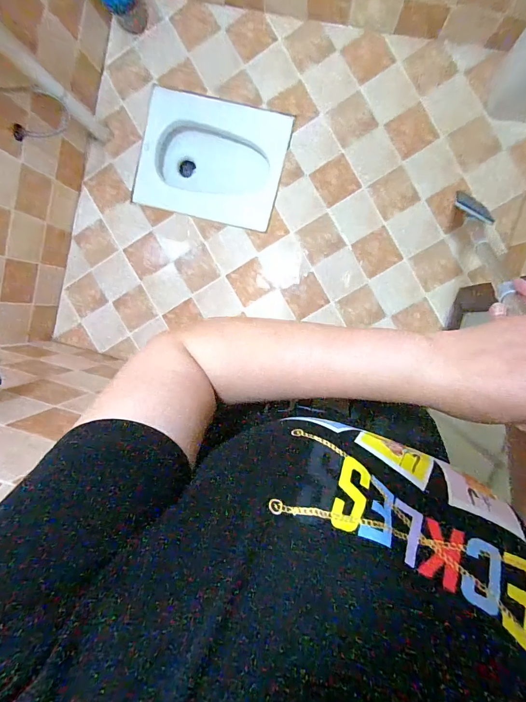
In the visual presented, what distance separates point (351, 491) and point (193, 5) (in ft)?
5.413

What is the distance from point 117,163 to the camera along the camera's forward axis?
1378 mm

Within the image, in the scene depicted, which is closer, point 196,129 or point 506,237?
point 506,237

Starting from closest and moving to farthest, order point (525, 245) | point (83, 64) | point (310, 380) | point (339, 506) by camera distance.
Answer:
point (339, 506) < point (310, 380) < point (525, 245) < point (83, 64)

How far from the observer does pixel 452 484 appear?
202mm

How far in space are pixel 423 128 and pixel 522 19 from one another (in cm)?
32.5

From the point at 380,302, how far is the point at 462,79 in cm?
76.2

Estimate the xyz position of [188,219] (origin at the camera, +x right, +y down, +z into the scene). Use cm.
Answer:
(-29.7, -52.7, 140.6)

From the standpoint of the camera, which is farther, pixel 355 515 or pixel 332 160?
pixel 332 160

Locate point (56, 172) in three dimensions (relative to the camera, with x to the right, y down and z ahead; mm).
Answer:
(-733, -634, 1243)

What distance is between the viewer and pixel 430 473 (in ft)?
0.661

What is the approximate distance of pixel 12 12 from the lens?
0.983m

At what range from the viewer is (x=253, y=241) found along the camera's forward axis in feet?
4.492

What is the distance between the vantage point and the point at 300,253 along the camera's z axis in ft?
4.459

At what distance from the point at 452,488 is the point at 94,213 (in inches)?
64.94

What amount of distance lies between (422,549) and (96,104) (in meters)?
1.768

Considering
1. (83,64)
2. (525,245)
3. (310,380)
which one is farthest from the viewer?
(83,64)

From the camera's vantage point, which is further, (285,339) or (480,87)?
(480,87)

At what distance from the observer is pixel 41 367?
1.000 meters

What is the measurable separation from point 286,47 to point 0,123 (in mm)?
944

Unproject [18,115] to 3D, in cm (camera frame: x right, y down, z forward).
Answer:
(-71.5, -69.0, 102.6)

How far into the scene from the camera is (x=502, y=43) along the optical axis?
1040 mm

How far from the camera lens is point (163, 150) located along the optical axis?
1.412 m
